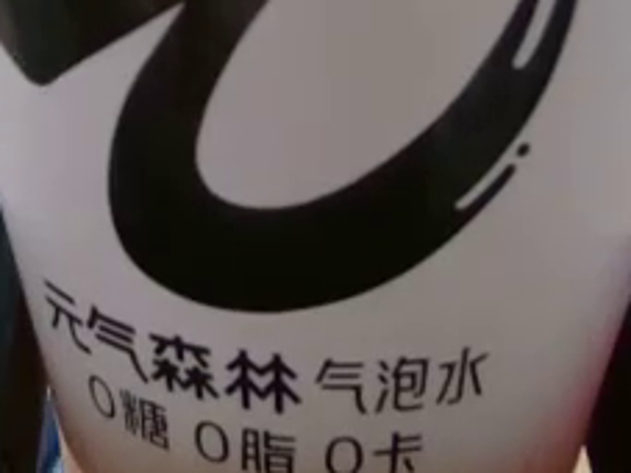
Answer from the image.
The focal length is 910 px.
What's the depth to the bottle @ 348,51? (Unit: inches)
=> 2.3 inches
How far away from the viewer does the point at 59,59 sit? (Unit: inches)
=> 2.4 inches
Camera distance of the point at 373,151? (Unit: inches)
=> 2.4 inches
Report the depth value at the point at 226,452. (Unit: inches)
=> 3.1 inches
Estimate the distance that separates the point at 70,109 and the point at 482,407. (Unit: inches)
=> 1.7 inches
How far from the point at 226,452 is the bottle @ 348,51? (Unit: inches)
=> 1.5 inches
What is the depth value of the point at 587,343? (Unit: inches)
=> 3.3 inches
What is the depth value of the point at 70,109? (Unit: inches)
=> 2.5 inches
